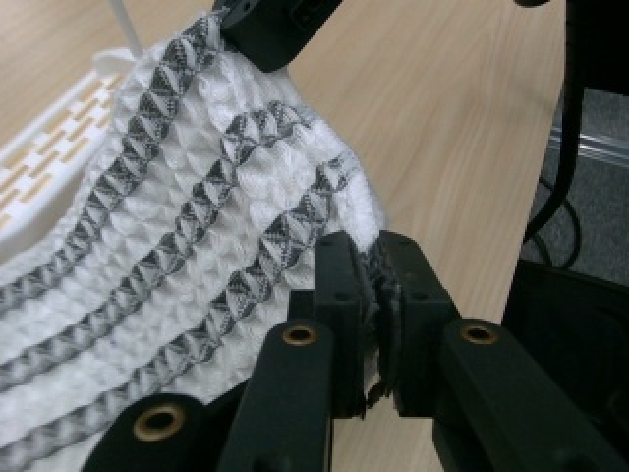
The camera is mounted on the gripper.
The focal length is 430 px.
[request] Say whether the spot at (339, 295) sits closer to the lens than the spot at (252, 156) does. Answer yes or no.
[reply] Yes
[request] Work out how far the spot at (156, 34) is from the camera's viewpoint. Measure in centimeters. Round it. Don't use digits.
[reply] Thirty-two centimetres
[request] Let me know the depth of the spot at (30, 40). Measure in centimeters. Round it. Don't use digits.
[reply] Thirty-two centimetres
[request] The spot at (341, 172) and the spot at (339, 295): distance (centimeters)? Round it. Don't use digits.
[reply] Five centimetres
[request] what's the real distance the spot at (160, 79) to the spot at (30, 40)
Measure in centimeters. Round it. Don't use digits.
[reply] Twenty-six centimetres
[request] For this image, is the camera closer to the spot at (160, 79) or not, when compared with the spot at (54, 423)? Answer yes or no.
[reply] Yes
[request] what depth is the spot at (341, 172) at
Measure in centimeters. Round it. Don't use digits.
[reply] Twelve centimetres
